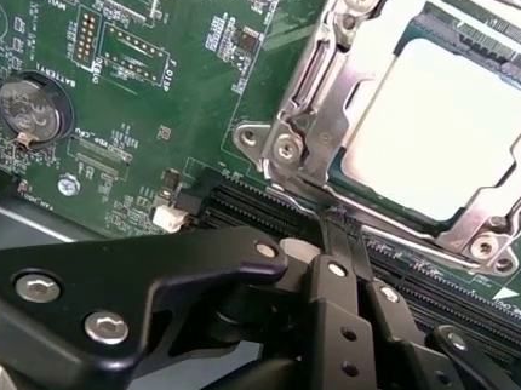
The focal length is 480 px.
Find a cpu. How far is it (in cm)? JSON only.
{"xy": [444, 108], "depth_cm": 12.8}
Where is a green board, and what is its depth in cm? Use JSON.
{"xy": [152, 47], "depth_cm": 13.9}
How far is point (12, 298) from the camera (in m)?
0.07
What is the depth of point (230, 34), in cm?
13.3
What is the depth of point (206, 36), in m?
0.14
